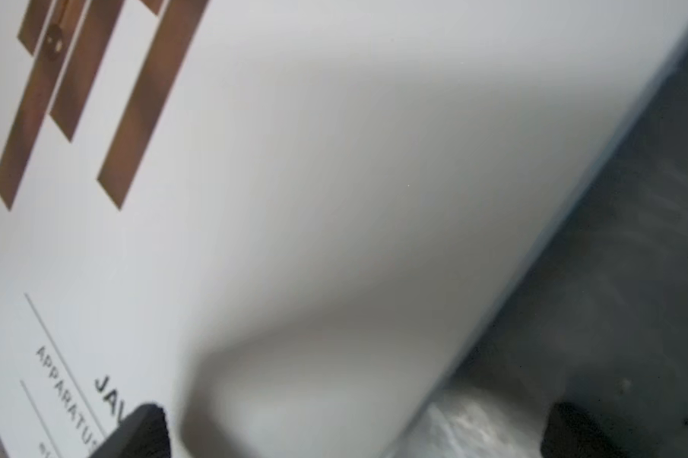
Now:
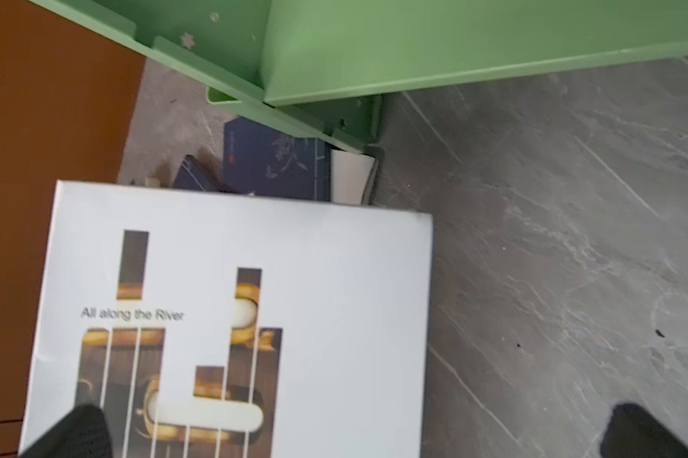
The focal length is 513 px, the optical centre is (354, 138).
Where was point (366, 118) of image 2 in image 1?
out of view
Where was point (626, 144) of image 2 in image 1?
out of view
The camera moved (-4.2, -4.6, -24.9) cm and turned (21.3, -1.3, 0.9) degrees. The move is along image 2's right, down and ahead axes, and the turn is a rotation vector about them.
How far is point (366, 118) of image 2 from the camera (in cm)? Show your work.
Match in image 1: out of view, so can't triangulate
Depth ≈ 41.8 cm
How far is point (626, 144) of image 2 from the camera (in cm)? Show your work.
Match in image 1: out of view, so can't triangulate
Depth ≈ 30.4 cm
